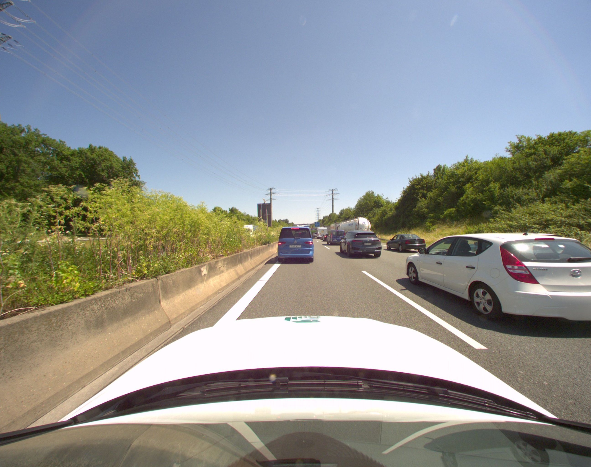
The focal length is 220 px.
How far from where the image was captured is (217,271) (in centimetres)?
630

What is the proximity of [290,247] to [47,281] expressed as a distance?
8.78 metres

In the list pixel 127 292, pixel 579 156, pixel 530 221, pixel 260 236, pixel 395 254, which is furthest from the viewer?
pixel 579 156

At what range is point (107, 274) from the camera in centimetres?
316

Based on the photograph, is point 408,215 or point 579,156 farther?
point 408,215

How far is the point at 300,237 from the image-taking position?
11060 millimetres

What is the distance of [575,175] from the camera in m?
20.3

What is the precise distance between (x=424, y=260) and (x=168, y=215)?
20.5ft

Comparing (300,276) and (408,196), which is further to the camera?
(408,196)

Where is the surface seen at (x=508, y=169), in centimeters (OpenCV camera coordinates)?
(2302, -675, 2436)

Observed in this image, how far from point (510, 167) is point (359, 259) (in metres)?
24.8

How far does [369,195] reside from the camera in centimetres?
7384

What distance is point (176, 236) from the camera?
4.85 meters

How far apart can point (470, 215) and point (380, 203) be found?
43.8m

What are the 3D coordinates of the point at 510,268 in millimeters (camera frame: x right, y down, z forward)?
(3272, 552, 3430)

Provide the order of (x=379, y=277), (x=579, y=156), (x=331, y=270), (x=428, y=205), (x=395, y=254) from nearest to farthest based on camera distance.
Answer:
(x=379, y=277), (x=331, y=270), (x=395, y=254), (x=579, y=156), (x=428, y=205)

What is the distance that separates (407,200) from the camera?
4566cm

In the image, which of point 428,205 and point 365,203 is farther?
point 365,203

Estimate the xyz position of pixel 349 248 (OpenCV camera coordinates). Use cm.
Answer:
(314, 104, 1400)

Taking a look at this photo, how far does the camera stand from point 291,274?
823 centimetres

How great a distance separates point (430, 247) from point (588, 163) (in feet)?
78.8

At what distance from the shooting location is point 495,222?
75.1 ft

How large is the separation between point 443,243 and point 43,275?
7.01 meters
